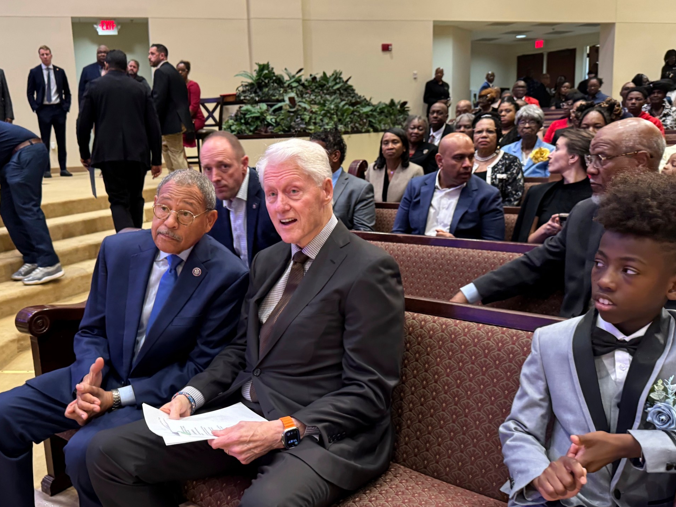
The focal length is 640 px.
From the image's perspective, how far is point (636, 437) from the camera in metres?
1.40

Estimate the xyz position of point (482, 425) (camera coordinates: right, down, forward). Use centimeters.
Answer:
(41, 49, 184)

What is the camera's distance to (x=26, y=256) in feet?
15.7

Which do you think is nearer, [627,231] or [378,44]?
[627,231]

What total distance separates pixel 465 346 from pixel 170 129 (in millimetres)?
6026

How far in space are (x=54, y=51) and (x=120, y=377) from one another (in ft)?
32.5

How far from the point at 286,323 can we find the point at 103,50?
7101mm

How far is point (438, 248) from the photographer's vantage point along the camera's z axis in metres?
2.87

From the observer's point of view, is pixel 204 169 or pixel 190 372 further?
pixel 204 169

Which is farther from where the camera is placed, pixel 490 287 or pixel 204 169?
pixel 204 169

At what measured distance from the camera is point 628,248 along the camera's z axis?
1448mm

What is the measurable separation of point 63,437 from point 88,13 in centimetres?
1021

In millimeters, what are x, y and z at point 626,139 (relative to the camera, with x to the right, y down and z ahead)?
(1007, -397, 2309)

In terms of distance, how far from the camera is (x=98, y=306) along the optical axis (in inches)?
89.6

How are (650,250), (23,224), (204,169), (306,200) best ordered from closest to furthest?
(650,250)
(306,200)
(204,169)
(23,224)

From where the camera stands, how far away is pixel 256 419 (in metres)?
1.88

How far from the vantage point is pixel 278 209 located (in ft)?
6.26

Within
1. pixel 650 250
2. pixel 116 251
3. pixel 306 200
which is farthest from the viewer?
pixel 116 251

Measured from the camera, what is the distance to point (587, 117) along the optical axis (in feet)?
16.5

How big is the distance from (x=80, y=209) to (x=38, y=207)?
1896 mm

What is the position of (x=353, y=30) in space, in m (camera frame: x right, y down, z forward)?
(0.32, -4.64, 13.39)

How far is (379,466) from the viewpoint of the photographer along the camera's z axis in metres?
1.82

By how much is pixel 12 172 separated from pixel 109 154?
0.70 metres
